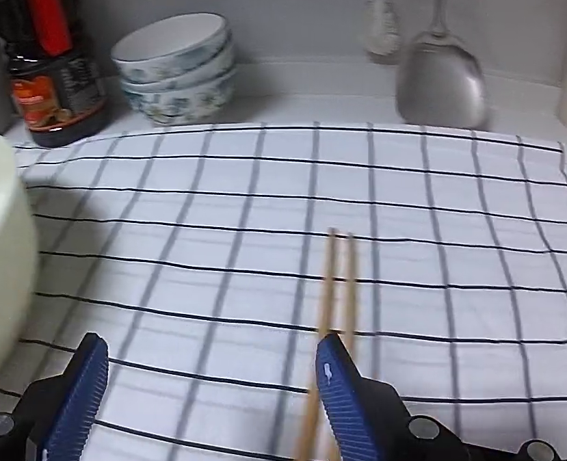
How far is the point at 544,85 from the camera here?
42.9 cm

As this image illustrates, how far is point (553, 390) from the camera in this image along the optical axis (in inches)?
7.66

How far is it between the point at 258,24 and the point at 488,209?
11.95 inches

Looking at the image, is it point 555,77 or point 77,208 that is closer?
point 77,208

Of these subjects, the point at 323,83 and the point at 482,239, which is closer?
the point at 482,239

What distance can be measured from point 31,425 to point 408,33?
1.541 feet

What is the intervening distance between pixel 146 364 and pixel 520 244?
0.885ft

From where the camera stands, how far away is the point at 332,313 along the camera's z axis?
242mm

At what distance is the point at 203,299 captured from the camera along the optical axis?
25.2cm

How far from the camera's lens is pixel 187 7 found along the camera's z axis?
1.355ft

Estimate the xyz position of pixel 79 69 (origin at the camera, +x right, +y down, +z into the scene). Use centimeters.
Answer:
(-20.5, -17.1, 37.6)

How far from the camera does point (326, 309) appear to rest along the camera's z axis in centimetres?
24.4

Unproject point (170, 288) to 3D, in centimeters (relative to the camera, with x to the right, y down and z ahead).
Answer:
(-7.1, 3.7, 25.8)

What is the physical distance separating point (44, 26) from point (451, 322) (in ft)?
1.390

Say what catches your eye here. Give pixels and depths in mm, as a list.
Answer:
- spatula [439, 82]: 357 mm

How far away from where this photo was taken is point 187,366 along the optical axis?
21.7cm

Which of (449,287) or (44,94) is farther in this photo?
(44,94)

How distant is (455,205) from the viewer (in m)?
0.313
